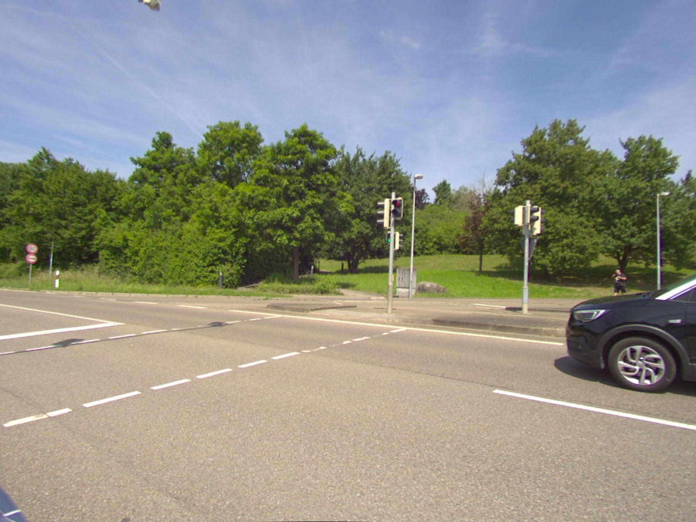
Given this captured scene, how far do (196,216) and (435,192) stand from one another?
51.1 metres

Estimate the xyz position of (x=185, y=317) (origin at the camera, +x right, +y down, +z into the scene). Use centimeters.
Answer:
(-465, 156, 1211)

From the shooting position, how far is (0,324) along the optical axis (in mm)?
10474

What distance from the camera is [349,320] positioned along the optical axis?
11.8 meters

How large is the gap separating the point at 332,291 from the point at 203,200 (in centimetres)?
1171

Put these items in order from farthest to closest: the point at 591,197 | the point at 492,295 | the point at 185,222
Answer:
the point at 185,222 > the point at 591,197 > the point at 492,295

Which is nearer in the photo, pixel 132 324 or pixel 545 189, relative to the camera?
pixel 132 324

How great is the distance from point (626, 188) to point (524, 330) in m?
27.1

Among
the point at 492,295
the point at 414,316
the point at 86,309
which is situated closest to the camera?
the point at 414,316

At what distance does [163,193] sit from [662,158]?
37.4 m

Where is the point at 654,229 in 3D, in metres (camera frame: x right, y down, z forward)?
(20.56, -2.08, 30.53)

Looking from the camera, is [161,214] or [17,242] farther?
[17,242]

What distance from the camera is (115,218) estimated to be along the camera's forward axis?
123 ft

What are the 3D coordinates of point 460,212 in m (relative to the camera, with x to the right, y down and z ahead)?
(17.20, -7.25, 67.87)

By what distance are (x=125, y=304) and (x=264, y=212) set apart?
12.6m

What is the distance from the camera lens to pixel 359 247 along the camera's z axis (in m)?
43.5

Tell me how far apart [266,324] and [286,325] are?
56 cm

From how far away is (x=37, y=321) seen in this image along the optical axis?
11033mm

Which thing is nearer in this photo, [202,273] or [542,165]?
[202,273]

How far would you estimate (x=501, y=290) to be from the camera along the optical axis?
29053 millimetres

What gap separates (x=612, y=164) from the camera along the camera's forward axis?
111 feet

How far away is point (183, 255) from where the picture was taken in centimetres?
2832

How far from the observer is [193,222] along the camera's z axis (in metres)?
31.7
